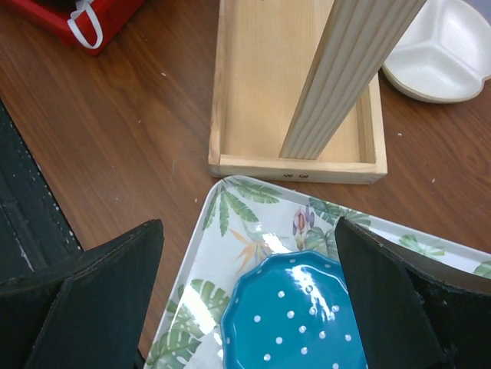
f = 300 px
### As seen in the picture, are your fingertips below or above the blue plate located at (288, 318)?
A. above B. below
A.

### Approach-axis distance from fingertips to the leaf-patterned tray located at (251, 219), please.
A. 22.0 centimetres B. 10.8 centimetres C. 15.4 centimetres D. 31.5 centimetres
C.

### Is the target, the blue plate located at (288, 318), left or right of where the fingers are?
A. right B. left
A.

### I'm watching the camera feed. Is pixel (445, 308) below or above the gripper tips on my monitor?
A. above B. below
B.

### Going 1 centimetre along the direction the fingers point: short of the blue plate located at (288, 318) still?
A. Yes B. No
A.

